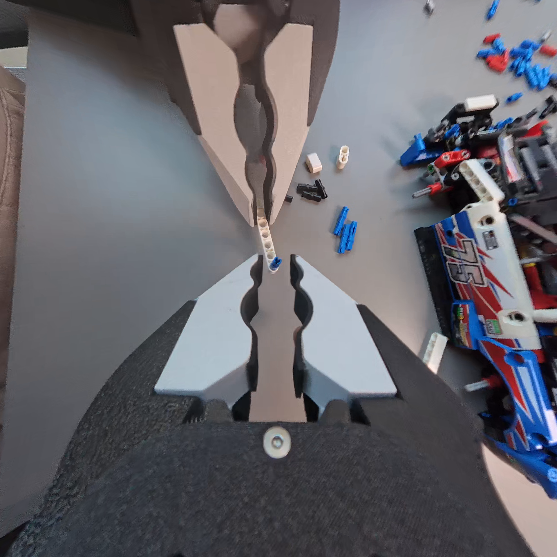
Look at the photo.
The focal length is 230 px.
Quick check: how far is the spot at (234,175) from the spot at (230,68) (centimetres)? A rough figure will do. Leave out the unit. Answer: 5
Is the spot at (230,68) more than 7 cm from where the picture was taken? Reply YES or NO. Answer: YES.
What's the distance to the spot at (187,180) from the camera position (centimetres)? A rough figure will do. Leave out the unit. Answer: 18
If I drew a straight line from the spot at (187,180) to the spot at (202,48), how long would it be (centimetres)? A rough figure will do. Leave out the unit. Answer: 9
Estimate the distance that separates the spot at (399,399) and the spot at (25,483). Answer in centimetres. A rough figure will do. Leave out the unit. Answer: 23
